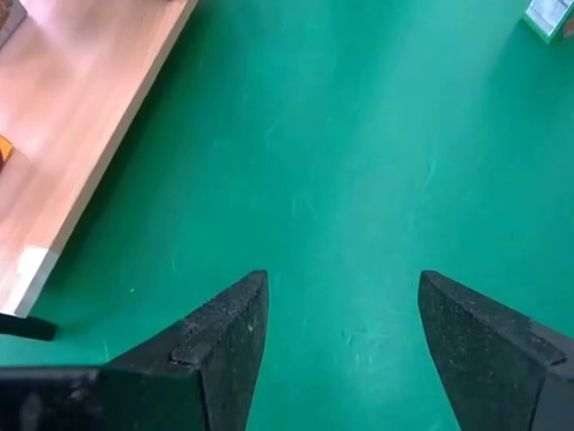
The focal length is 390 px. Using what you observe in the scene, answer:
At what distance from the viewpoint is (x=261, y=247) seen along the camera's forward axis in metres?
0.296

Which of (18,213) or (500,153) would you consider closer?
(18,213)

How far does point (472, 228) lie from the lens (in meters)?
0.292

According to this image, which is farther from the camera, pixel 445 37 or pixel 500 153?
pixel 445 37

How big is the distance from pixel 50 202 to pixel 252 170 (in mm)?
144

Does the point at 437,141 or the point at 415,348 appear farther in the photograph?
the point at 437,141

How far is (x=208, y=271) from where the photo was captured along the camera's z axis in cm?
29.1

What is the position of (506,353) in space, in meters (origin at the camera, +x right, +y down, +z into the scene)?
(0.038, 0.024, 0.064)

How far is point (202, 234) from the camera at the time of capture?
30.3cm

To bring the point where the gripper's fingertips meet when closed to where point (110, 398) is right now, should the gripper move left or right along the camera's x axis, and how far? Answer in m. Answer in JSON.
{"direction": "left", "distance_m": 0.033}

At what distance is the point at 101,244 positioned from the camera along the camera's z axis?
30.4 cm

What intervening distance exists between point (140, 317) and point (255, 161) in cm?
14.8

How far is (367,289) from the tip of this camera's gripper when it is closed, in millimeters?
179

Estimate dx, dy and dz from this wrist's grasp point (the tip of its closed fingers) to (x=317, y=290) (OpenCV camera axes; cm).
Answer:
(0.6, 3.4, 17.2)

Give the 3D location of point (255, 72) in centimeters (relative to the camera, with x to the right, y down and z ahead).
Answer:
(-2.9, -13.3, 36.3)

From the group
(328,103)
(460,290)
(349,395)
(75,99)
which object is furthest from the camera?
(328,103)

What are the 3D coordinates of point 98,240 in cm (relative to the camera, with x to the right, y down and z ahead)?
(-14.5, 1.9, 30.6)

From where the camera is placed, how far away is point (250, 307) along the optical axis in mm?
84

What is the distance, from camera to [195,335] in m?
0.068

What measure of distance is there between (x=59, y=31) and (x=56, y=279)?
20.6 cm

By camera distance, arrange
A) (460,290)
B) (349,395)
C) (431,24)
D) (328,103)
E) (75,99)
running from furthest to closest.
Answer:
(431,24) → (328,103) → (75,99) → (349,395) → (460,290)

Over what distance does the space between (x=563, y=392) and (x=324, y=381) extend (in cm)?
22.4

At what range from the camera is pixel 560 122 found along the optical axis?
0.325 metres

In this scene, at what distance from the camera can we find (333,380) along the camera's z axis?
0.258 m

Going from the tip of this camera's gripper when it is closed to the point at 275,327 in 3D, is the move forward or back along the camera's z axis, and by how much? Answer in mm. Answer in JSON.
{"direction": "forward", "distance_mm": 165}

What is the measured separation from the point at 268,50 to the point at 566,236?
0.997 ft

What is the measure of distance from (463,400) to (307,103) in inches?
11.86
